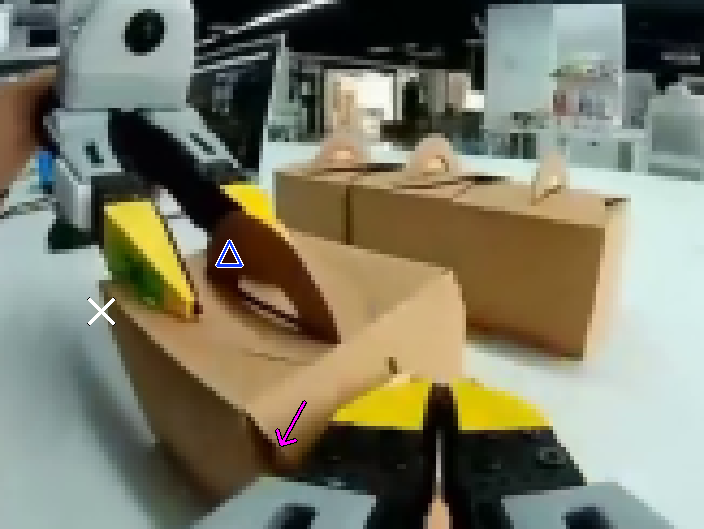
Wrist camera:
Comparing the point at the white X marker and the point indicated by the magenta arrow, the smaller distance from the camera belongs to the point indicated by the magenta arrow.
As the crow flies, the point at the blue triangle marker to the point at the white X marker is 211 millimetres.
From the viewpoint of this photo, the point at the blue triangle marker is 146 millimetres away.
